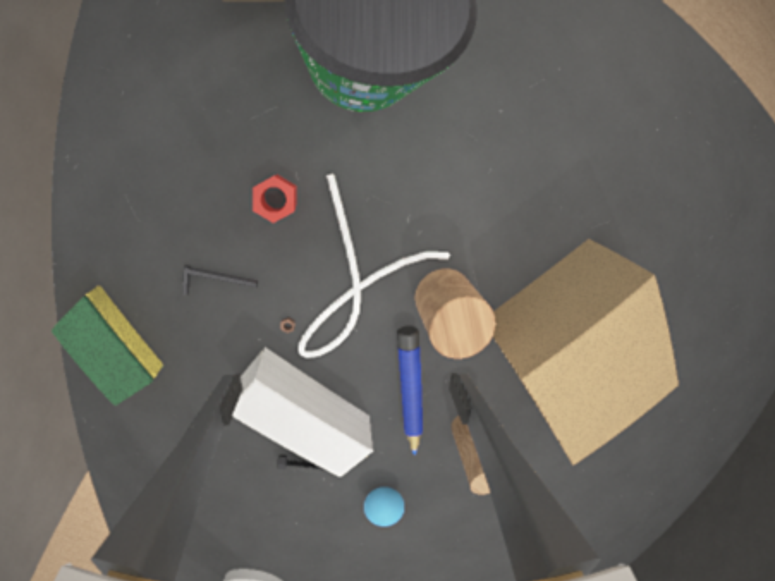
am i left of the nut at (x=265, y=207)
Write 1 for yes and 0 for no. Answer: 0
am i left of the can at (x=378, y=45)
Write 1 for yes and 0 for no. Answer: 1
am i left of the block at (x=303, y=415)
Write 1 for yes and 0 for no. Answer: 0
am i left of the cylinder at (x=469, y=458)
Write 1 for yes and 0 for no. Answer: 1
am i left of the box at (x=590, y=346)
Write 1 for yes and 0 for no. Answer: 1
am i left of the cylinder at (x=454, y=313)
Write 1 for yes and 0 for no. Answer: 1
